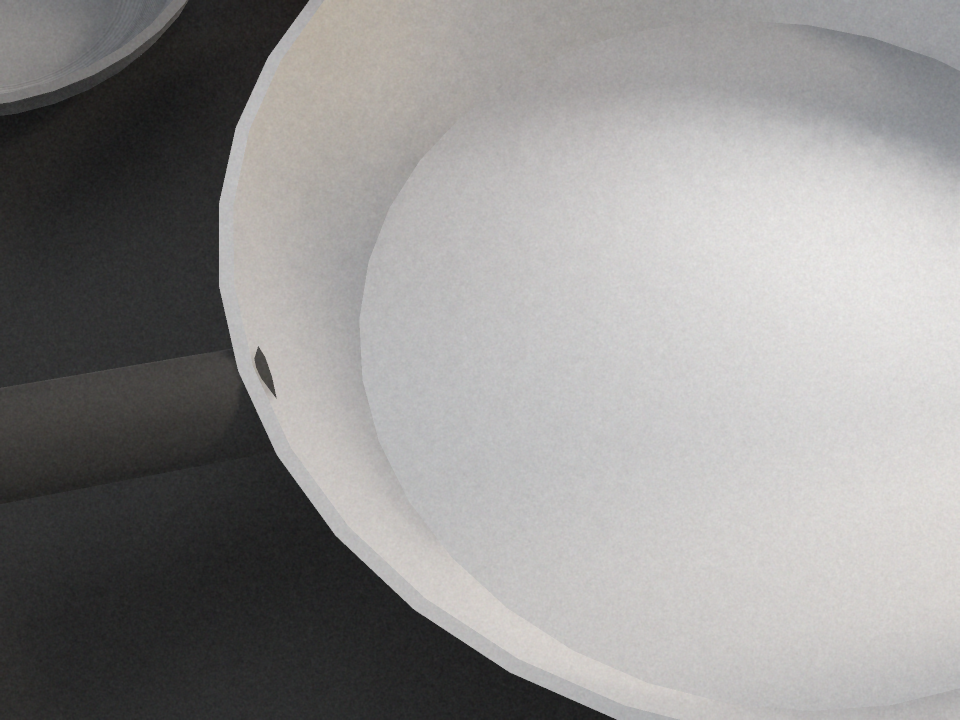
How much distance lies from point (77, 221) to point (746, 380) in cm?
16.0

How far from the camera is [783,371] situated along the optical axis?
41.6cm

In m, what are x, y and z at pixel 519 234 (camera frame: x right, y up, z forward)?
(0.009, 0.029, 0.437)

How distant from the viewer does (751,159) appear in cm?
44.9

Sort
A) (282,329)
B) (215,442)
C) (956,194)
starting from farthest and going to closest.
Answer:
(956,194) → (282,329) → (215,442)

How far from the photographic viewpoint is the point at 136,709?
14.77 inches

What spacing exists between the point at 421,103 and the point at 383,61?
0.016m

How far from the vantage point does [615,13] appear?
46.9 cm

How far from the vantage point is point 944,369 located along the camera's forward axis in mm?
416

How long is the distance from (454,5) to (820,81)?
0.093 m

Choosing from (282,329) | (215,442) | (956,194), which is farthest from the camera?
(956,194)

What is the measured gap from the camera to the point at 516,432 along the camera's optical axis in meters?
0.407

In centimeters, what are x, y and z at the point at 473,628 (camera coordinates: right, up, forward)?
(-0.1, -4.8, 33.7)

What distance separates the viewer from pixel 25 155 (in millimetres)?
454

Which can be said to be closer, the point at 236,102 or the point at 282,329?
the point at 282,329

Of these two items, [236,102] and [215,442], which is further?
[236,102]

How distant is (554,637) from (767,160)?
136mm

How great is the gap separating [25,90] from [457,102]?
101 millimetres

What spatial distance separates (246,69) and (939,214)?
173mm

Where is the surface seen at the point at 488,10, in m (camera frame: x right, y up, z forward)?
(0.002, 0.084, 0.453)

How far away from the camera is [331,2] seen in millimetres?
423

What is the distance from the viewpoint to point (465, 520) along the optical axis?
0.395m

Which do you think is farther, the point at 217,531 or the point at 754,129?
the point at 754,129
